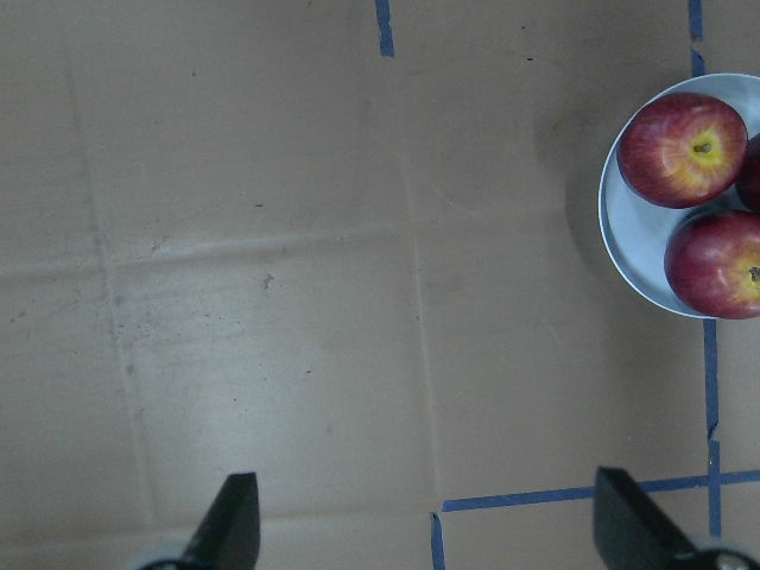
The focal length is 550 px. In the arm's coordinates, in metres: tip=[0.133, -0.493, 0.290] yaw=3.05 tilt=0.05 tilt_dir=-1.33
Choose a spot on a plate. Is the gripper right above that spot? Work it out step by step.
Plate: at (637, 226)
Spot straight below the gripper: (406, 336)
Gap right in the picture ~ 0.183 m
Gap up in the picture ~ 0.086 m
Picture right, in the arm's axes = (cos(yaw), sin(yaw)) = (cos(3.05), sin(3.05)) = (-0.996, 0.091)
Picture up, in the arm's axes = (-sin(yaw), cos(yaw)) = (-0.091, -0.996)
Move = gap right * picture right + gap up * picture up = 0.183 * (-0.996, 0.091) + 0.086 * (-0.091, -0.996) = (-0.190, -0.069) m
Target = tip + move = (0.133, -0.493) + (-0.190, -0.069) = (-0.057, -0.562) m
Distance to move = sqrt((-0.190)**2 + (-0.069)**2) = 0.202 m
Lined up (within 0.02 m)? 0.202 >= 0.02, so no
